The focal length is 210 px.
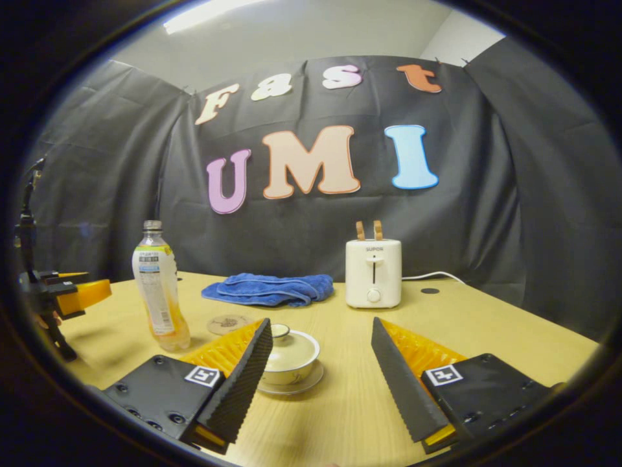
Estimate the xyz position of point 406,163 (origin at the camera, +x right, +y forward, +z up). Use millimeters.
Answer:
(344, 662, 292)

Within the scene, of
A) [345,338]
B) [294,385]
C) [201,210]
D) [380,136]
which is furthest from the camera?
[201,210]

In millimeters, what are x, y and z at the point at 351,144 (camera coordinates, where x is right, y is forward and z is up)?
(152, 734, 393)

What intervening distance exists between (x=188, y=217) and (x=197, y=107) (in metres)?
0.839

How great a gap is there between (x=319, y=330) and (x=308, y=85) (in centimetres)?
115.0

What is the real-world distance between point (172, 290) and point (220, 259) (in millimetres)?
680

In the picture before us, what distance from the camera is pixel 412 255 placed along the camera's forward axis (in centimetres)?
64.7

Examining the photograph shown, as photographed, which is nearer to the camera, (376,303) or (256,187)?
(376,303)

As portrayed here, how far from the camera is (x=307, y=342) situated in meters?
0.187

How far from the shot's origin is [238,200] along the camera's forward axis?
839mm

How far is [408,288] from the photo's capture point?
559 millimetres

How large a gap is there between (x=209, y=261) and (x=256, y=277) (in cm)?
46.8

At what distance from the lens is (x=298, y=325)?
36.1 cm

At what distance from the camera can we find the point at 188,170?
2.974ft

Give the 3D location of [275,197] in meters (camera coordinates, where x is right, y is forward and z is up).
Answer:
(-0.140, 0.798, 0.160)

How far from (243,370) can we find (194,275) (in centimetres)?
89.0

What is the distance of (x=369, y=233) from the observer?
722 millimetres

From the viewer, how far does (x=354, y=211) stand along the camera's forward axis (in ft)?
2.413

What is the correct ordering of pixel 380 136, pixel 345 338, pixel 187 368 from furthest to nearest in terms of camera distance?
pixel 380 136 > pixel 345 338 > pixel 187 368

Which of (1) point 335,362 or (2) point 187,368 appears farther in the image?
(1) point 335,362

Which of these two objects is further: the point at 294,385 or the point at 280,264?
the point at 280,264

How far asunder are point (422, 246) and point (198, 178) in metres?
1.053

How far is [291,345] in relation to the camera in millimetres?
177
